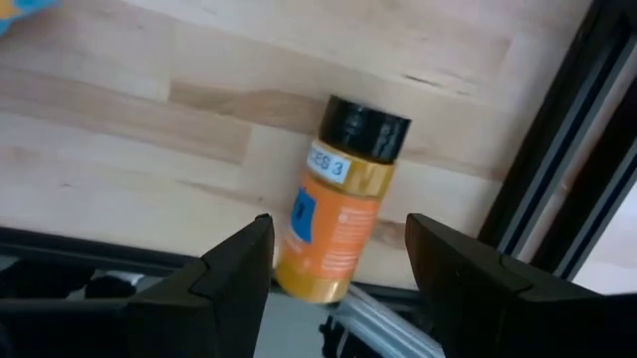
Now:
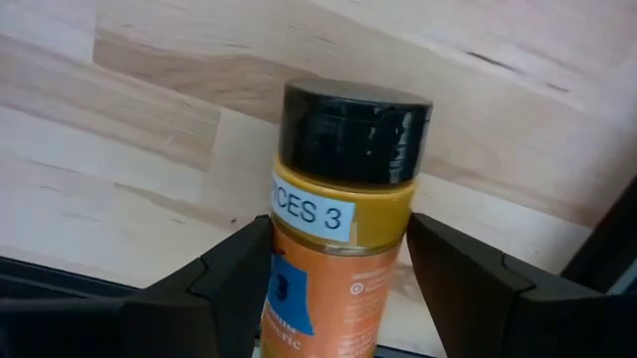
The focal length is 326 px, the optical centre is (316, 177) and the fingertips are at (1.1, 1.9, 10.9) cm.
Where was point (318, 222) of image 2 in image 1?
[328, 169]
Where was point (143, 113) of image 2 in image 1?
[198, 131]
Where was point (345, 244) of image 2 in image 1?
[341, 185]
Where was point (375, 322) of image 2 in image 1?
[355, 252]
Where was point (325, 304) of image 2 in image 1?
[322, 224]
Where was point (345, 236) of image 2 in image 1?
[342, 180]
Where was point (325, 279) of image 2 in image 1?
[325, 207]
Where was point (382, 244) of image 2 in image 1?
[368, 194]
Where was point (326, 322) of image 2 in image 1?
[320, 237]
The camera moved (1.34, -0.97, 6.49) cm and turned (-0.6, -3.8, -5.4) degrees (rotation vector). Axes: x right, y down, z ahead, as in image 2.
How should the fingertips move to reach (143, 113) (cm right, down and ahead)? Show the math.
Same point in image 1: (198, 131)
Lens distortion: small
With the camera's turn undone = (198, 131) rotated by (0.6, 3.8, 5.4) degrees = (227, 119)
Disparity in x = 227 − 143 = 84 px
Pixels from centre = 227 − 316 = -89 px
Depth = (focal length × move right − pixels from centre × move ahead) ÷ disparity = (326 × 1.34 − (-89) × 6.49) ÷ 84 = (436.84 − (-577.61)) ÷ 84 = 1014.45 ÷ 84 = 12.1 cm
Right of the camera = (x − centre x) × depth ÷ focal length = (143 − 316) × 12.1 ÷ 326 = -6.4 cm
Down from the camera = (y − centre y) × depth ÷ focal length = (113 − 177) × 12.1 ÷ 326 = -2.4 cm
From the fingertips = (right, down, depth) − fingertips = (-6.4, -2.4, 12.1) − (1.1, 1.9, 10.9) = (-7.5, -4.3, 1.2) cm
Between the fingers? no
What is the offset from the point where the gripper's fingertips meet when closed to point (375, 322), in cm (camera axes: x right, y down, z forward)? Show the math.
Same point in image 1: (355, 252)
Lens distortion: small
With the camera's turn undone = (355, 252) rotated by (0.6, 3.8, 5.4) degrees = (370, 253)
Disparity in y = 253 − 322 = -69 px
Pixels from centre = 253 − 177 = 76 px
Depth = (focal length × move down − pixels from centre × move ahead) ÷ disparity = (326 × (-0.97) − 76 × 6.49) ÷ (-69) = (-316.22 − 493.24) ÷ (-69) = -809.46 ÷ (-69) = 11.7 cm
Right of the camera = (x − centre x) × depth ÷ focal length = (375 − 316) × 11.7 ÷ 326 = 2.1 cm
Down from the camera = (y − centre y) × depth ÷ focal length = (322 − 177) × 11.7 ÷ 326 = 5.2 cm
From the fingertips = (right, down, depth) − fingertips = (2.1, 5.2, 11.7) − (1.1, 1.9, 10.9) = (1.0, 3.3, 0.8) cm
Between the fingers? no
